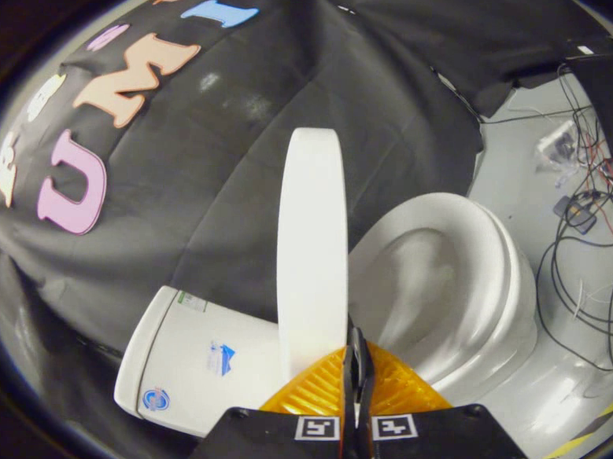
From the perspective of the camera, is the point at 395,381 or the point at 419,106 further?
the point at 419,106

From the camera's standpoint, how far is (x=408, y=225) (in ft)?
1.138

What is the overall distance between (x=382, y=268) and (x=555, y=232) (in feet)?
1.514

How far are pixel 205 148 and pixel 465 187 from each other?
0.838m

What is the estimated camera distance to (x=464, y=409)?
5.2cm

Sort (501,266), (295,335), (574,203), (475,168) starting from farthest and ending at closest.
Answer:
1. (475,168)
2. (574,203)
3. (501,266)
4. (295,335)

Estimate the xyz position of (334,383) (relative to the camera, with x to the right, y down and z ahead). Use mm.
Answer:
(8, 76, 93)

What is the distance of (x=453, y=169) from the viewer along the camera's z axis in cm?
75.5

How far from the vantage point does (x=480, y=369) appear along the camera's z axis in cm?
17.5

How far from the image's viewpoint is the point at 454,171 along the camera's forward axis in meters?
0.757

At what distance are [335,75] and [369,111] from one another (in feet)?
0.574

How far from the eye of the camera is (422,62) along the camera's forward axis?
0.714 m

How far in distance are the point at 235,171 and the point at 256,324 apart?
0.430 m

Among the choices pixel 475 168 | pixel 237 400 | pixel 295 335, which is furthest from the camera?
pixel 475 168

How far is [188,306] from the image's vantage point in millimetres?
456

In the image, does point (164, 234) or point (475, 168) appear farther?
point (475, 168)

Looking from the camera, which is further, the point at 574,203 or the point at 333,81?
the point at 333,81

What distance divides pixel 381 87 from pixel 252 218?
612 millimetres

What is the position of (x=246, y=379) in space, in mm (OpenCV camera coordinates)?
(-114, 277, 353)

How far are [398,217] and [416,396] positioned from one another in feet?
1.083

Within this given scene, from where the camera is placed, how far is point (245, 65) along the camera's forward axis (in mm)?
590

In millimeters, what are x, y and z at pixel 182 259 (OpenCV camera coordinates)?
(-346, 87, 648)

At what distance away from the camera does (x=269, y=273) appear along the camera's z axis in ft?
2.320
